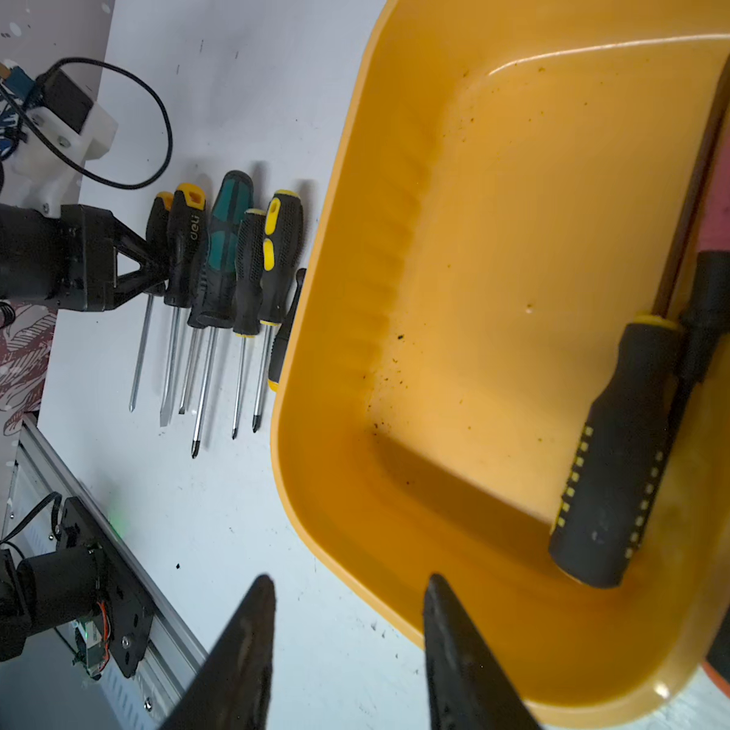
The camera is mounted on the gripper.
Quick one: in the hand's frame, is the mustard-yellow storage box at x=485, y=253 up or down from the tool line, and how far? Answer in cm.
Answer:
For the arm to point straight at the mustard-yellow storage box at x=485, y=253, its up/down shift in the gripper's own frame is 4.2 centimeters up.
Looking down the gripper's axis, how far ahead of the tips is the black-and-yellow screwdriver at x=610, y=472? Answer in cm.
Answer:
Depth-wise, along the approach, the black-and-yellow screwdriver at x=610, y=472 lies in front of the fingers by 5.0 centimeters.
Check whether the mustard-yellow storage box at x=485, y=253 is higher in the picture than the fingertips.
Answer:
Yes.
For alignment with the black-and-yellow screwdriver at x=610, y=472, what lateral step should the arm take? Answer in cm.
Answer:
Taken left-right from the claw, the black-and-yellow screwdriver at x=610, y=472 is located 9.3 centimeters to the right.
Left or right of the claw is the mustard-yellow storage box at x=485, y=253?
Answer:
To grasp the mustard-yellow storage box at x=485, y=253, the jaws have to slide right.
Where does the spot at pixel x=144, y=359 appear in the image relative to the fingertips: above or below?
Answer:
The spot at pixel x=144, y=359 appears above the fingertips in the image.
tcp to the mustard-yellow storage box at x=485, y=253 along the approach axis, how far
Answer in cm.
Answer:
The remaining forward travel before the fingers are even with the mustard-yellow storage box at x=485, y=253 is 14.0 centimeters.
